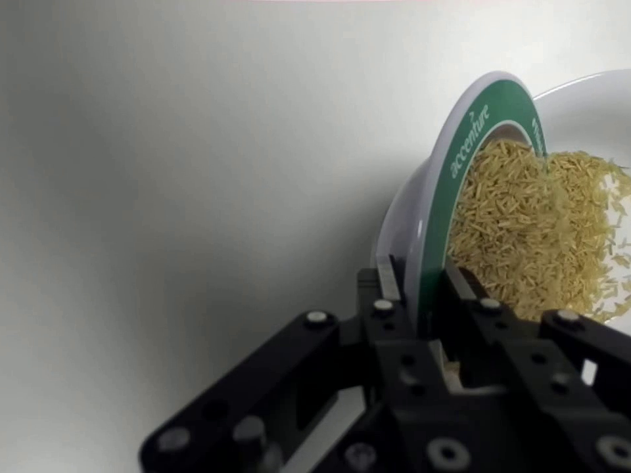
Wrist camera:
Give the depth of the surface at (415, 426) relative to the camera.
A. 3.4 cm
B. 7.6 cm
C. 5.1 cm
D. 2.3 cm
B
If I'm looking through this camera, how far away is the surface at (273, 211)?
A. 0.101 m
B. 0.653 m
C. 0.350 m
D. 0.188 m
C
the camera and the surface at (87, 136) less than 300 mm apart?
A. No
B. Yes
A
